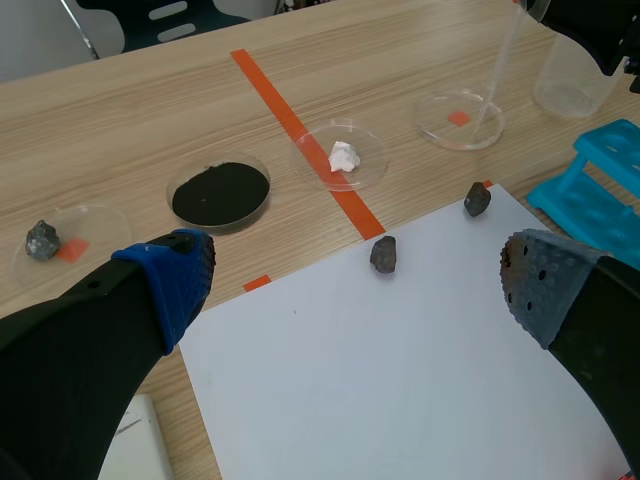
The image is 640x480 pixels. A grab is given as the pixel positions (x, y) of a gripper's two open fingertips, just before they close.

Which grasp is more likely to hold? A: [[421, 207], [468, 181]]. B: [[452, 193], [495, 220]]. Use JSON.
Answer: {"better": "B", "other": "misses"}

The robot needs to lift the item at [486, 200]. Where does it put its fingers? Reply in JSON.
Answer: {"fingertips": [[452, 197], [498, 215]]}

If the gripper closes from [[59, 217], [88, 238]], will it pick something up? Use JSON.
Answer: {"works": false, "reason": "slips"}

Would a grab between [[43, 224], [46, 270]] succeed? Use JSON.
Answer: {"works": true}

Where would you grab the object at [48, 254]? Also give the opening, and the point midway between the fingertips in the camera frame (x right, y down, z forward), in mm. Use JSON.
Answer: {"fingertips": [[5, 277], [83, 219]], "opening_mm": 68, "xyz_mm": [-217, 0, 306]}

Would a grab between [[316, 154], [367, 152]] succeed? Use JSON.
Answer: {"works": true}

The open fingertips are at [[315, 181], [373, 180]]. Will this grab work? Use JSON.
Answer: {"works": false, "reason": "misses"}

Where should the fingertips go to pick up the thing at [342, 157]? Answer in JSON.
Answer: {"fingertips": [[318, 159], [370, 162]]}

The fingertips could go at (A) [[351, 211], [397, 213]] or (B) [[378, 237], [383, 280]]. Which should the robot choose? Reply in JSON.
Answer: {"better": "B", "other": "misses"}

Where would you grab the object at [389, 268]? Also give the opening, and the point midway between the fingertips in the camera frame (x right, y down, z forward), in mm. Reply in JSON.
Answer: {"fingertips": [[356, 257], [407, 258]], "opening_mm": 38, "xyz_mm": [45, 8, 301]}

